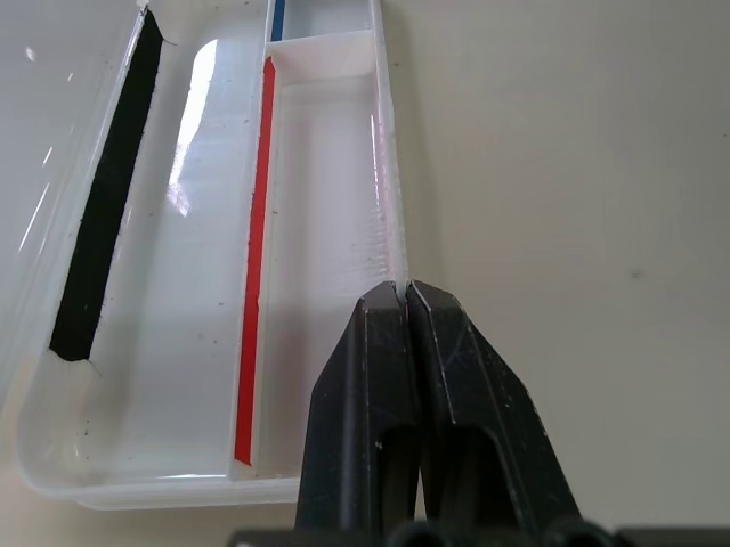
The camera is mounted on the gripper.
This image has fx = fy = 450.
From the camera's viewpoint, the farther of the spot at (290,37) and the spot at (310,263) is the spot at (290,37).
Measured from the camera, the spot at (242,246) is 124 millimetres away.
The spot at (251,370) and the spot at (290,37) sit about 121 millimetres from each other.
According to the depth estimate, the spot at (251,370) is 108 millimetres from the camera.
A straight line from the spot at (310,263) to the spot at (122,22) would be 131 millimetres long.
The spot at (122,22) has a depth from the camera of 169 millimetres.
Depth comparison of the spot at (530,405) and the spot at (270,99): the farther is the spot at (270,99).
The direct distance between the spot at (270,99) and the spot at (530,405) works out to 123 millimetres.
